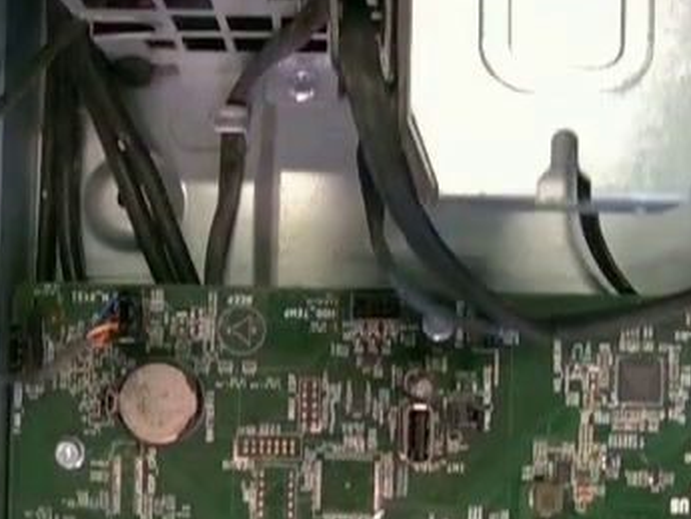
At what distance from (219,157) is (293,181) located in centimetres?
2.2

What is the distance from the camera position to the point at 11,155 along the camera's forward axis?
0.206m

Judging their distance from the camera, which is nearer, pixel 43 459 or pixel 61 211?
pixel 43 459

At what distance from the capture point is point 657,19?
0.128m

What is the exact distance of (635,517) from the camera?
20.0 centimetres

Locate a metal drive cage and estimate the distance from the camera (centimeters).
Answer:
[561, 13], 12.8 centimeters

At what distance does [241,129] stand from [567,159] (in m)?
0.114

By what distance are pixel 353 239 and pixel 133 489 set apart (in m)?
0.089

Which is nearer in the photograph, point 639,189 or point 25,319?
point 639,189

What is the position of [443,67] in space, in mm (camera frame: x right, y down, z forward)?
(15, -29, 127)

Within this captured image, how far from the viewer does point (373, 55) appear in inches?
5.55

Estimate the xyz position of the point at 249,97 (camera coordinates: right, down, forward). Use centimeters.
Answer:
(-2.6, -4.4, 22.1)

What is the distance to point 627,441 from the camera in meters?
0.202

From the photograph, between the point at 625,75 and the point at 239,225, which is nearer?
the point at 625,75

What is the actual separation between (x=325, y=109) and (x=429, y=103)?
100 millimetres

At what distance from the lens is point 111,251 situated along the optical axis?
22.1 cm

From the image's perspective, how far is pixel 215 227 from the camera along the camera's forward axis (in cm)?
21.8

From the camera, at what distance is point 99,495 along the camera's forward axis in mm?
198
